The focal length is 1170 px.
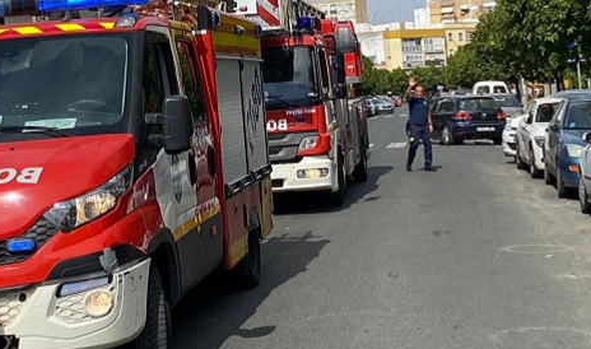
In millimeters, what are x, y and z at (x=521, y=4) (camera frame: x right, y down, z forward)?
(6593, -4973, 34534)

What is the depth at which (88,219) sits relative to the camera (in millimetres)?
6000

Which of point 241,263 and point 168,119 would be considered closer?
point 168,119

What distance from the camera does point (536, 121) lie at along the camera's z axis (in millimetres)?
21483

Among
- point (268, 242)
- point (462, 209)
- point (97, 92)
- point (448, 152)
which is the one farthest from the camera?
point (448, 152)

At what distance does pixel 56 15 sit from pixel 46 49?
869 millimetres

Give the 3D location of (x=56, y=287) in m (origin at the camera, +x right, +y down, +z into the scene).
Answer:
(-1.20, 0.57, 5.86)

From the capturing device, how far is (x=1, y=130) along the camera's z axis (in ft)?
22.0

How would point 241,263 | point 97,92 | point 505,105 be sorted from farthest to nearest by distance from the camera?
1. point 505,105
2. point 241,263
3. point 97,92

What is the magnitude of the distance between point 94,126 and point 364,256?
18.3 ft

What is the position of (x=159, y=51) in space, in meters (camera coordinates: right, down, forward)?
(-0.89, -0.80, 7.62)

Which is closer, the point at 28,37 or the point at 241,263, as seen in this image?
the point at 28,37

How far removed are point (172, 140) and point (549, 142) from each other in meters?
13.1

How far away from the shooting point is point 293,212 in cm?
1665

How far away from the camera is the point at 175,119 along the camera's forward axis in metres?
6.77

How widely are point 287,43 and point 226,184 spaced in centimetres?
712

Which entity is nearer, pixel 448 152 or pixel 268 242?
pixel 268 242

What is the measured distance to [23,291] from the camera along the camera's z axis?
584cm

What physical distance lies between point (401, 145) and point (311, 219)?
20889 millimetres

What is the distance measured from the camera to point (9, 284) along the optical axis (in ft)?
19.0

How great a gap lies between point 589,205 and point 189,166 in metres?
8.71

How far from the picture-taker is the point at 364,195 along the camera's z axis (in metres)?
19.0

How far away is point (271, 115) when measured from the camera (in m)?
15.8
